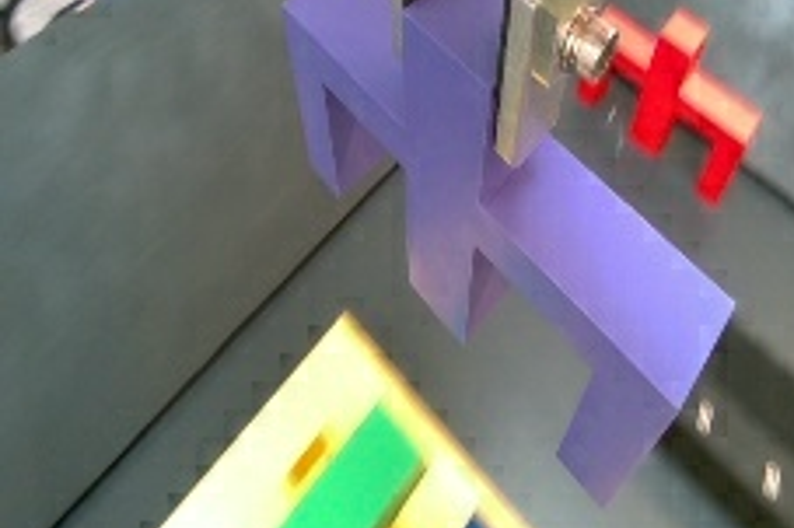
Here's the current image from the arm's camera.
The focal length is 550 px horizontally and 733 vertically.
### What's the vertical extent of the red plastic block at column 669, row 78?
102 mm

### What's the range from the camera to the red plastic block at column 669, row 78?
472 mm

